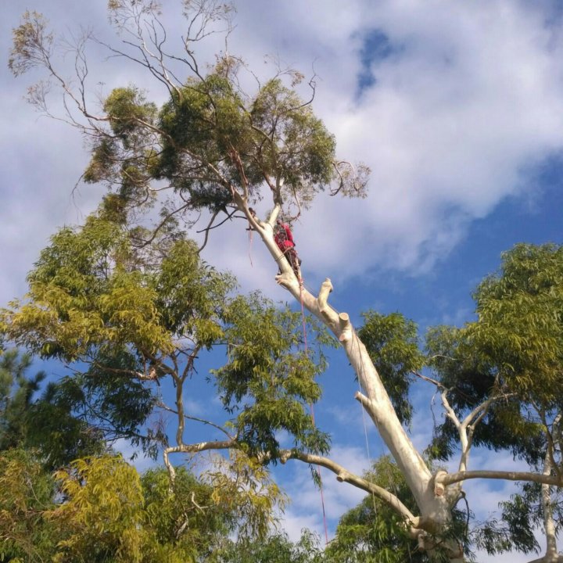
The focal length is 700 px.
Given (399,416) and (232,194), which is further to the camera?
(232,194)

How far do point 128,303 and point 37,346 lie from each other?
1187 mm

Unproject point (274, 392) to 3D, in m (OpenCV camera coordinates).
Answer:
(-0.09, 1.27, 8.06)

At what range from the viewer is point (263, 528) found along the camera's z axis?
7195 millimetres

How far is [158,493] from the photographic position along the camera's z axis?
7.61 meters

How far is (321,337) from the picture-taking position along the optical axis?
9078 mm

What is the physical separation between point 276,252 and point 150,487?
4136 millimetres

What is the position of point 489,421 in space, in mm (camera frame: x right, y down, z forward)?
(3012, 2029, 10133)

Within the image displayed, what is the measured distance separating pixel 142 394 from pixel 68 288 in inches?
63.3

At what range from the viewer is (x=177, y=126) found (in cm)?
1169

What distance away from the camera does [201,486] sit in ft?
24.7

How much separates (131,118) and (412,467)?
795 centimetres

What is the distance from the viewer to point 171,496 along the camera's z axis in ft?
24.1

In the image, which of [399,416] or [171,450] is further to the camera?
[399,416]

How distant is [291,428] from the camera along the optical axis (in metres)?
7.84

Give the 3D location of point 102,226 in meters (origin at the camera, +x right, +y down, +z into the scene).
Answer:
(-2.42, -0.75, 9.48)

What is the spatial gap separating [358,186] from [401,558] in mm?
6871

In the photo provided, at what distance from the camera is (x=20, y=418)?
11.1m

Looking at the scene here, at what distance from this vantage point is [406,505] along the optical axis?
9.96 meters

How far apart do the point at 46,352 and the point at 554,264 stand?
7.10m

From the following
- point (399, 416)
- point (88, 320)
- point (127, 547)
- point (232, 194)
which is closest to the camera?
point (127, 547)

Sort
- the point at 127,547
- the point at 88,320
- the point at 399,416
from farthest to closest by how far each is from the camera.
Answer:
the point at 399,416
the point at 88,320
the point at 127,547

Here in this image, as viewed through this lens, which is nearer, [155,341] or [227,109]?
[155,341]
